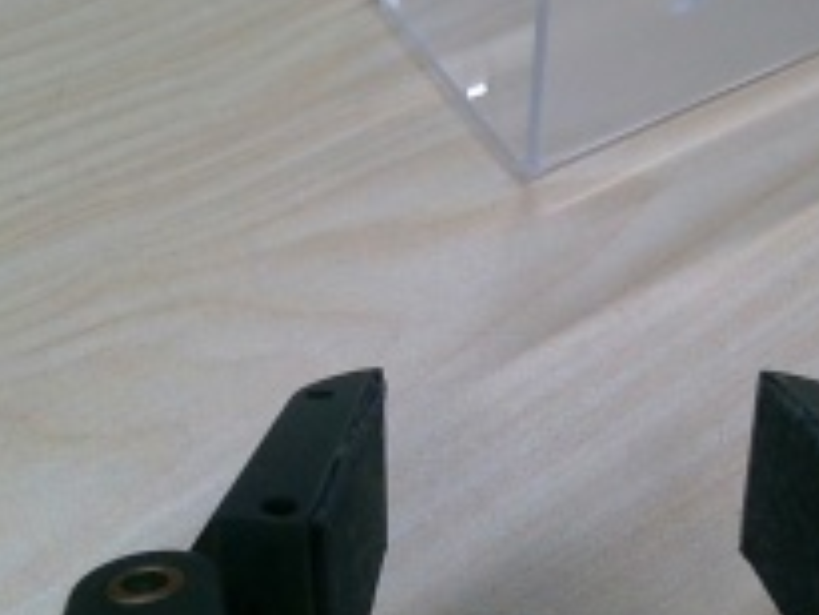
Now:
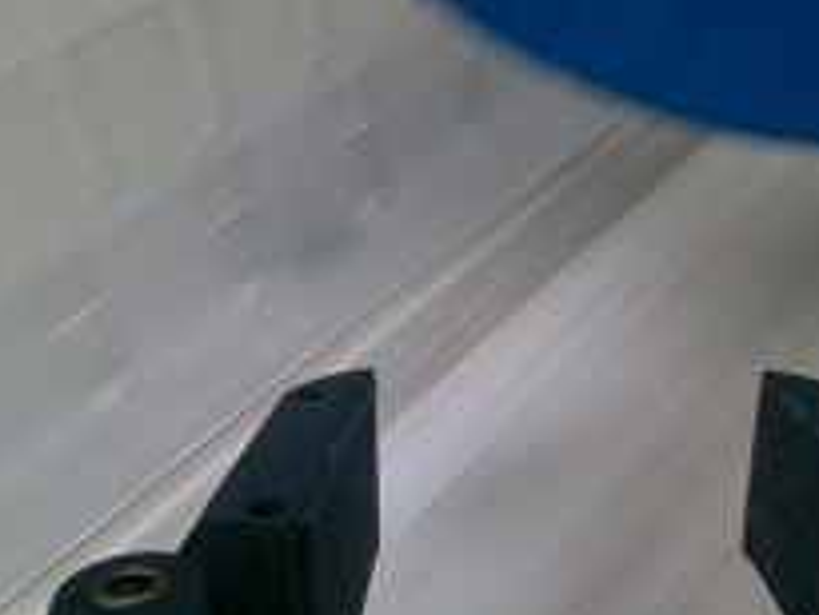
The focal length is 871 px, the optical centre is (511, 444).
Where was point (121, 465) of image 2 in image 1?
[731, 39]
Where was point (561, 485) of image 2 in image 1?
out of view
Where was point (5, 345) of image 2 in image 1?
out of view
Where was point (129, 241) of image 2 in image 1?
out of view
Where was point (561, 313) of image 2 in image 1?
out of view
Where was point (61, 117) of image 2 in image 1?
out of view
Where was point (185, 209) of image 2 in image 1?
out of view
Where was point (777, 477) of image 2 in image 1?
on the gripper
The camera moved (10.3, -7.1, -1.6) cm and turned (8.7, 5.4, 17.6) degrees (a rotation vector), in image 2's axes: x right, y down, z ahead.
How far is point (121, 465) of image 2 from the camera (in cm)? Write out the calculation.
Match in image 1: (731, 39)
Lens distortion: small
Corrected for the turn = (731, 39) rotated by (-8.7, -5.4, -17.6) degrees = (533, 161)
Parallax in x = 533 - 121 = 412 px
Pixels from centre = 533 - 511 = 22 px
Depth = (focal length * move right - pixels from centre * move ahead) / parallax = (871 * 10.3 - 22 * (-1.6)) / 412 = (8971.3 - (-35.2)) / 412 = 9006.5 / 412 = 21.9 cm
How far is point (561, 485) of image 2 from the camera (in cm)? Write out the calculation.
Match in image 1: out of view, so can't triangulate
Depth by eye ~ 20.8 cm
